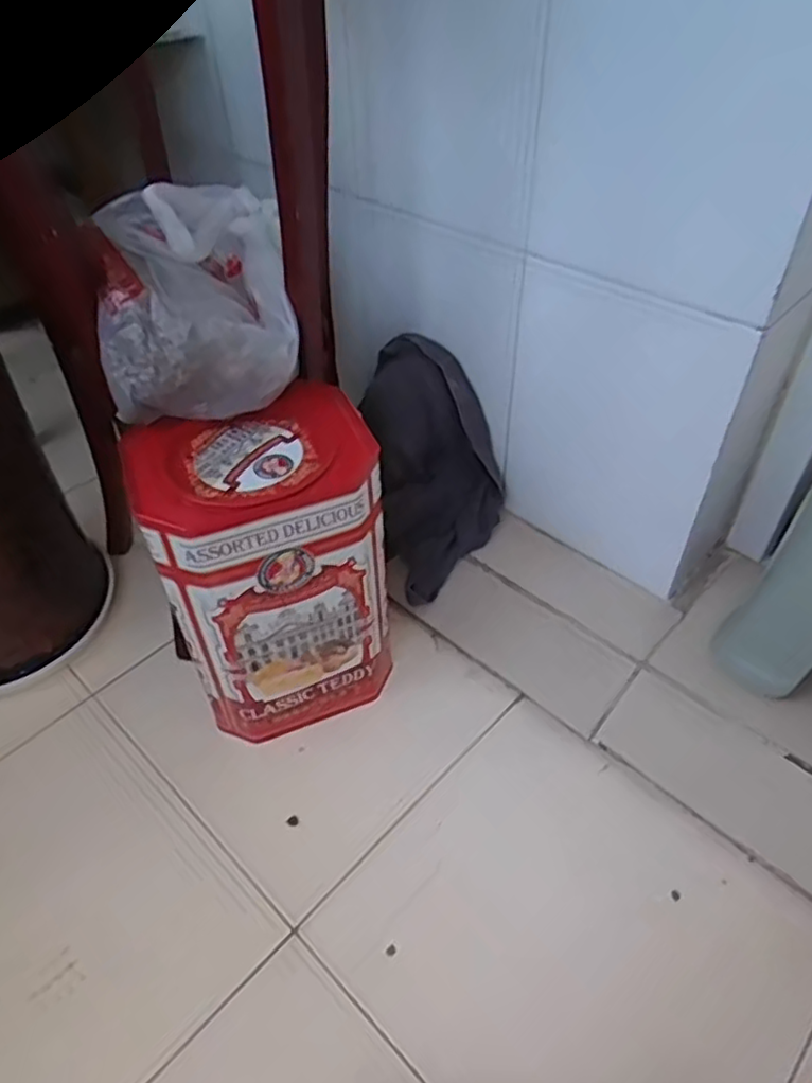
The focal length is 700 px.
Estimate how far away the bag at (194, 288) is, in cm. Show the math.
Edge pixels: (194, 185), (194, 419)
Actual size ~ 17.1 cm
Size in pixels = 419 - 185 = 234 px
Distance = focal length * actual size / size in pixels = 700 * 17.1 / 234 = 51.2 cm
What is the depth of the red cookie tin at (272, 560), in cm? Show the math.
Edge pixels: (181, 419), (272, 740)
Actual size ~ 28.5 cm
Size in pixels = sqrt((272 - 181)**2 + (740 - 419)**2) = 334 px
Distance = focal length * actual size / size in pixels = 700 * 28.5 / 334 = 59.7 cm
